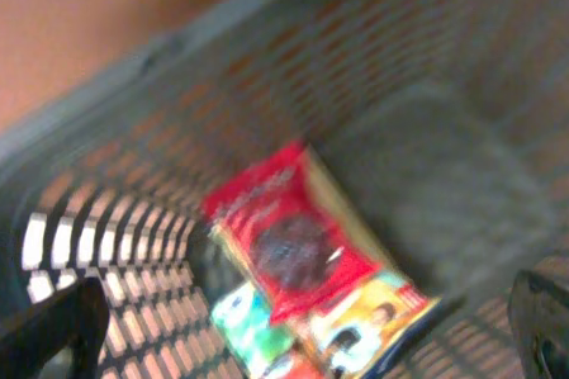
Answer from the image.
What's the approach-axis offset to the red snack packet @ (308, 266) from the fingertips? 22.2 centimetres
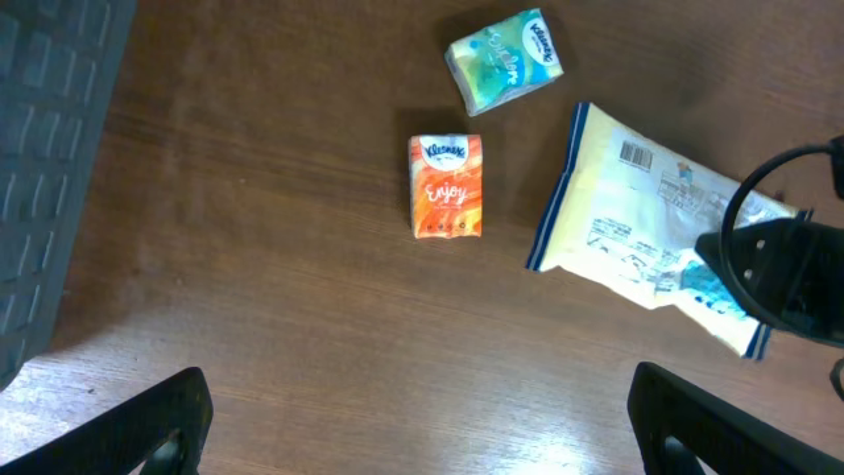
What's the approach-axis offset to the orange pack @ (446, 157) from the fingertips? 23.1 centimetres
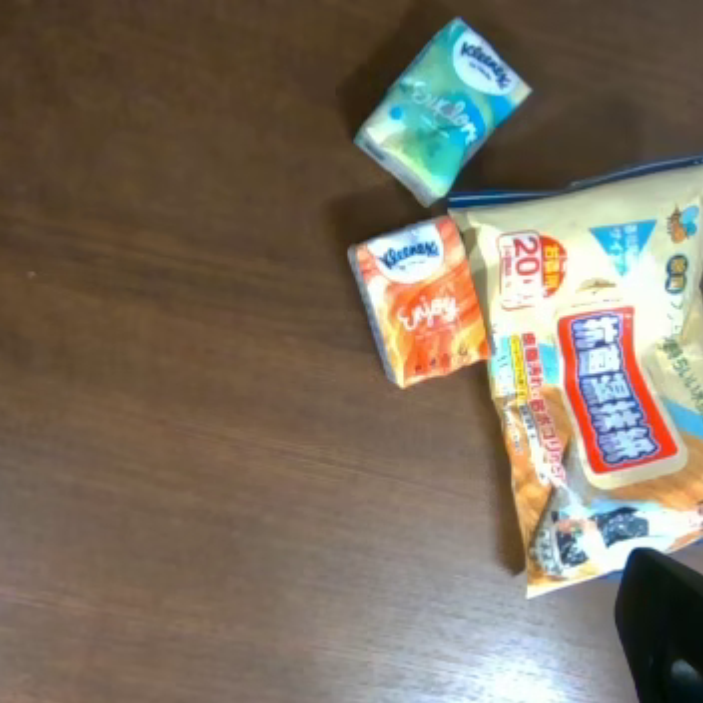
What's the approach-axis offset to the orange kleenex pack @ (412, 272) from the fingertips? 23.5 centimetres
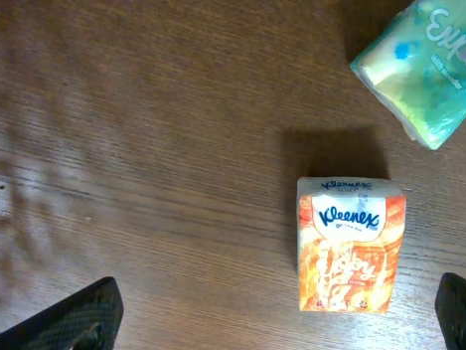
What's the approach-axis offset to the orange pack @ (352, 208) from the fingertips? 6.2 centimetres
